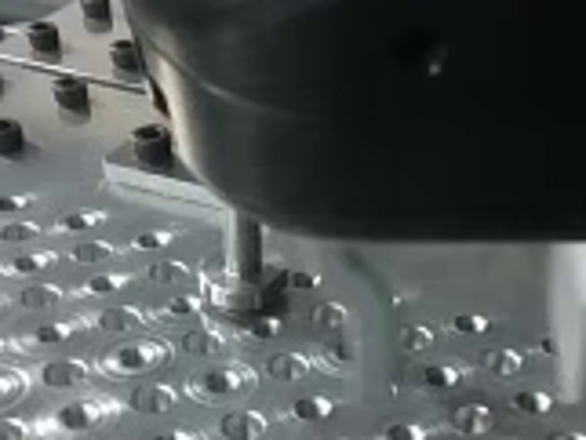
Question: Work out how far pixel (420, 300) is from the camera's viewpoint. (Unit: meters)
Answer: The depth is 0.250 m.

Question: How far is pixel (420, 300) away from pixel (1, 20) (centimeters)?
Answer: My estimate is 29.5 cm.

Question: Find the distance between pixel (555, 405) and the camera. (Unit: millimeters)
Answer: It's about 219 mm away.

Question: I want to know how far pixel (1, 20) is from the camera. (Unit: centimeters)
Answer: Looks like 48.4 cm.

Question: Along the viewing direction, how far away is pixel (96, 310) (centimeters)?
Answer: 24.7 cm.

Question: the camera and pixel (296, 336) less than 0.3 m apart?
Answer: yep

